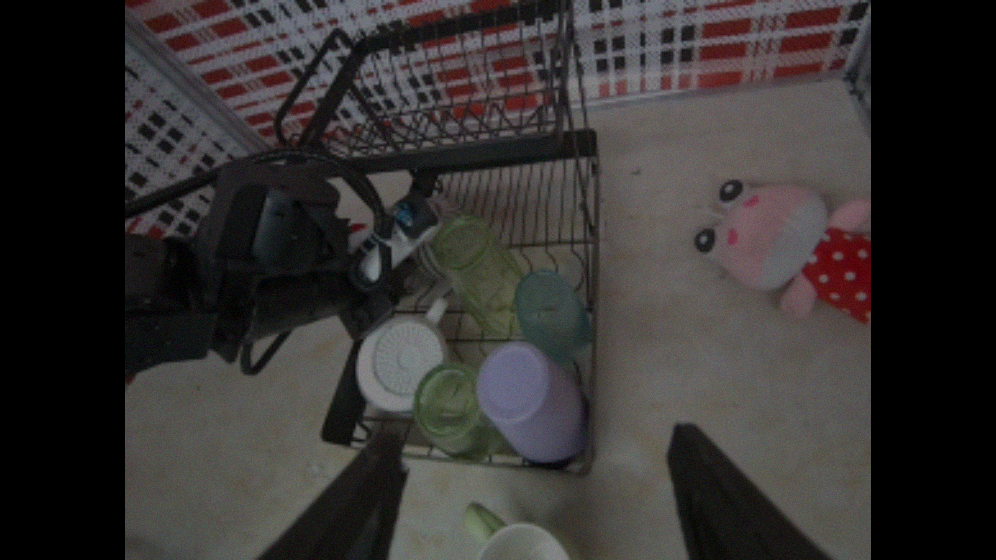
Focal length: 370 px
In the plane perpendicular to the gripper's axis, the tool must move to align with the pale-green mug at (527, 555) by 0.01 m left and 0.29 m down.
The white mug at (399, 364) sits 0.39 m from the camera.
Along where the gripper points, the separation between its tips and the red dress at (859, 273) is 0.25 m.
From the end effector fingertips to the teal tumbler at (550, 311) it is 0.26 m.
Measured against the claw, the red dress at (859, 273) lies right.
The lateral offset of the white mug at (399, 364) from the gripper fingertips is 0.14 m left.
